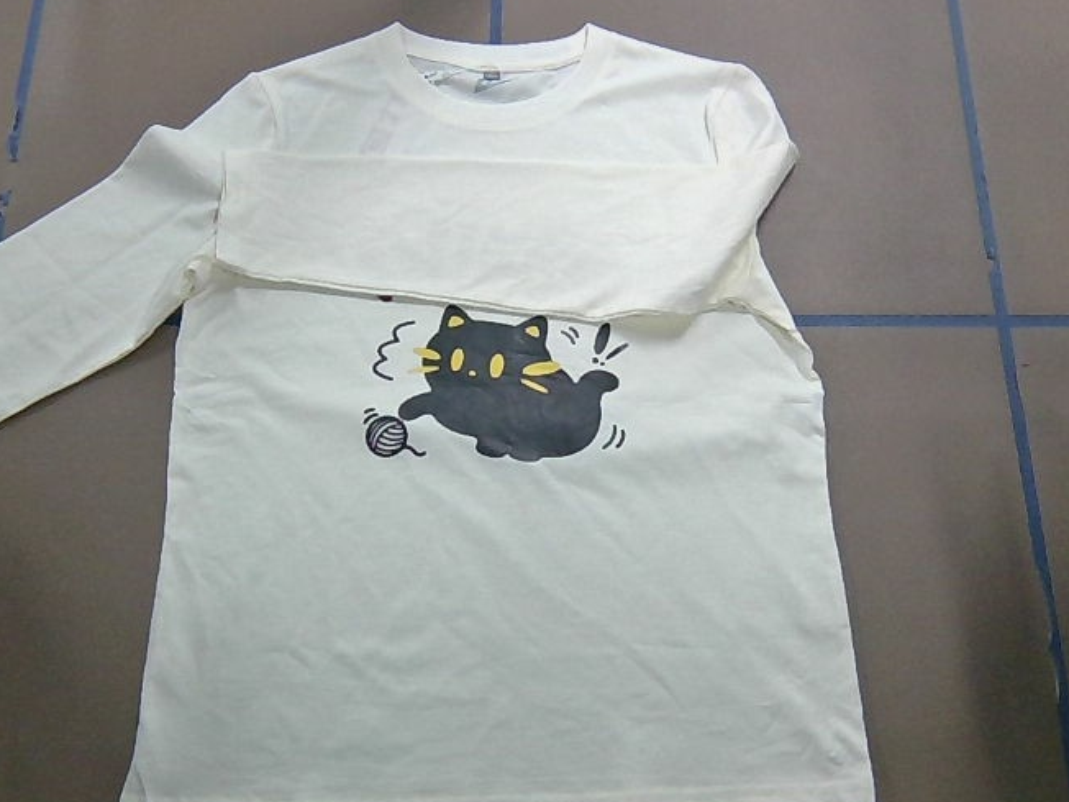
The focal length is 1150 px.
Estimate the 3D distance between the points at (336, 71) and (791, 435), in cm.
49.1
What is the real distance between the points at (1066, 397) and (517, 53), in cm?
52.8
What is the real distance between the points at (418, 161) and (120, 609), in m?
0.42
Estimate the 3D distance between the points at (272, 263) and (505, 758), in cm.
42.2
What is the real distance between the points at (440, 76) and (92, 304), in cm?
34.5
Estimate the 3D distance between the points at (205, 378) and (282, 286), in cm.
9.4
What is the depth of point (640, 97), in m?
0.97
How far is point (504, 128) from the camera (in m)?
0.96
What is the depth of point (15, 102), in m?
0.97
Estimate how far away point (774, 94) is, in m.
0.97
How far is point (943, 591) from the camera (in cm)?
82.5
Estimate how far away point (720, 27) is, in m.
1.00
